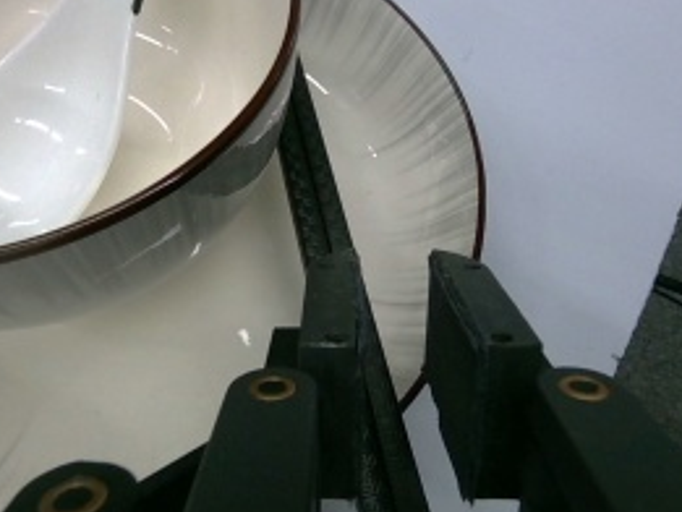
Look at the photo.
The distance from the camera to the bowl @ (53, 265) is 8.4 cm.
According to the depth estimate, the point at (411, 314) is 13.7 cm from the camera.
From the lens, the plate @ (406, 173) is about 15.8 cm away.
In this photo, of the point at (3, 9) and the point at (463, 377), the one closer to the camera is the point at (463, 377).
